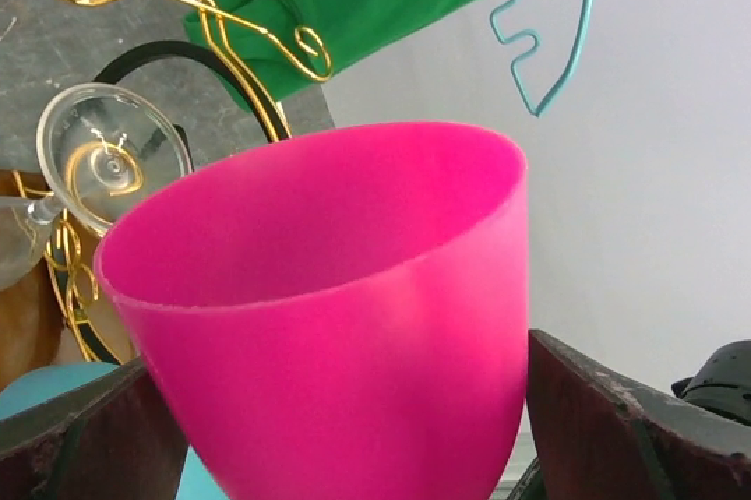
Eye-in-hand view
> With y measured upward from the image's bottom edge, is the y of the pink cup less than the y of the gold curl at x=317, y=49?
A: no B: yes
B
> After turning the picture upside down, would the gold curl end up nearer the bottom edge than the pink cup?
A: no B: yes
B
> Towing the pink cup and the gold curl away from the lens together, is the gold curl the trailing one?
A: yes B: no
B
